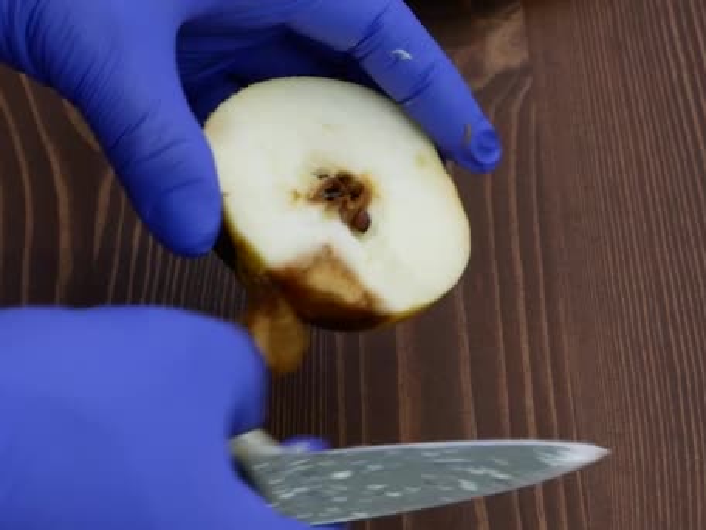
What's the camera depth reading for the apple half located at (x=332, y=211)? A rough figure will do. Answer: around 15 inches
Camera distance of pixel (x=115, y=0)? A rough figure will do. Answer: around 15 inches
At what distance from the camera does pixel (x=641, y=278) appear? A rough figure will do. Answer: around 17 inches
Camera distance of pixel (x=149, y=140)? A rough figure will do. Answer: around 15 inches
